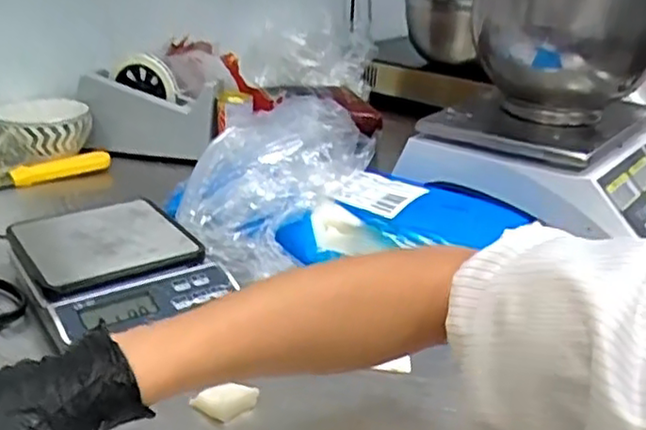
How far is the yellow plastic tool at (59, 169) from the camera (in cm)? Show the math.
Opposite edges: (10, 178), (110, 159)
Real size across the view ≈ 13.6 cm
Apparent size = √((110 - 10)² + (178 - 159)²) = 102 px
Focal length ≈ 680 px
Depth = focal length × real size / apparent size = 680 × 13.6 / 102 = 90.7 cm
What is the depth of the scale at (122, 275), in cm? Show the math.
Opposite edges: (28, 296), (201, 243)
Real size across the view ≈ 17.2 cm
Apparent size = √((201 - 28)² + (296 - 243)²) = 181 px
Depth = focal length × real size / apparent size = 680 × 17.2 / 181 = 64.6 cm
